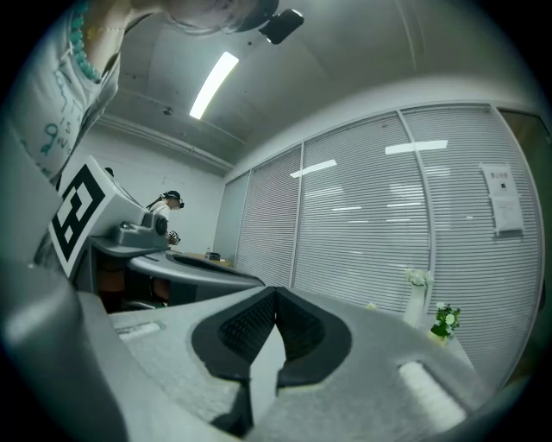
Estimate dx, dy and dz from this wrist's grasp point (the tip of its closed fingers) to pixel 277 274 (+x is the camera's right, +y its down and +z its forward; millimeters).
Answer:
(-5, 531, 1286)

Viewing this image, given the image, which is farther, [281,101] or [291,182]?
[281,101]

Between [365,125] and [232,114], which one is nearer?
[365,125]

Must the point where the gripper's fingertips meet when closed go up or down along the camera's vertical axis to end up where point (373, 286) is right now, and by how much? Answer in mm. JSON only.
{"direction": "down", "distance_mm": 409}

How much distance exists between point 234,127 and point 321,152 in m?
2.498

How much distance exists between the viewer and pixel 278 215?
62.69 inches

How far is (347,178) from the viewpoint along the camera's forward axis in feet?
3.529

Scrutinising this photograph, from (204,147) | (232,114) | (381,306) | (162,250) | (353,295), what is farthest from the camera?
(204,147)

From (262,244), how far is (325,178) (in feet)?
3.579

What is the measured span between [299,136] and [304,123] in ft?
0.885

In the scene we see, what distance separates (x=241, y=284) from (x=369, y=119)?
1697 mm

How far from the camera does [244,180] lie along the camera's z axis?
7.996ft

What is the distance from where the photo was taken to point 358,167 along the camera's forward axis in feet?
3.332

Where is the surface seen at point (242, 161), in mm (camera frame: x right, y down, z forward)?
(-784, -1321, 2670)

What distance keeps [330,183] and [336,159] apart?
0.277 m

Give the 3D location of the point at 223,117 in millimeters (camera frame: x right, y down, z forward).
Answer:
(-1232, -2349, 2355)

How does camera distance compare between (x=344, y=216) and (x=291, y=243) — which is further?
(x=291, y=243)

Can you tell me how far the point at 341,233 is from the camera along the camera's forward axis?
1025mm

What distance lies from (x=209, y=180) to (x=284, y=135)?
2125 mm

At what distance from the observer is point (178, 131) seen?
2.201m

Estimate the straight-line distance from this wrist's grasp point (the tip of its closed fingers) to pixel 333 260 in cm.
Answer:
106.0

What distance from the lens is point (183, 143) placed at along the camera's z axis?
6.765ft

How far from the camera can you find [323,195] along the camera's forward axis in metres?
1.222

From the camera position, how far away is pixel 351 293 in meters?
0.851

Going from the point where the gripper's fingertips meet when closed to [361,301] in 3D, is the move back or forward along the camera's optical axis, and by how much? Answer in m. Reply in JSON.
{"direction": "forward", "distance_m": 0.671}

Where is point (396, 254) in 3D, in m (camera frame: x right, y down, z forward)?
(0.811, 0.223, 0.700)

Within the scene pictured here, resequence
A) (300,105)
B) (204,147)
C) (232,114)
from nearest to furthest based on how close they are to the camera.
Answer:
(300,105) → (232,114) → (204,147)
